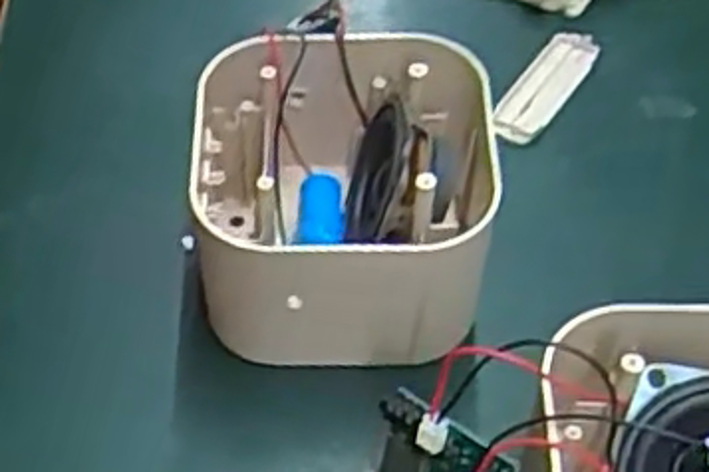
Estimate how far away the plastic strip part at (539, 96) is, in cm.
42.3
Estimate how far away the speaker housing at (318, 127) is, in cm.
36.3
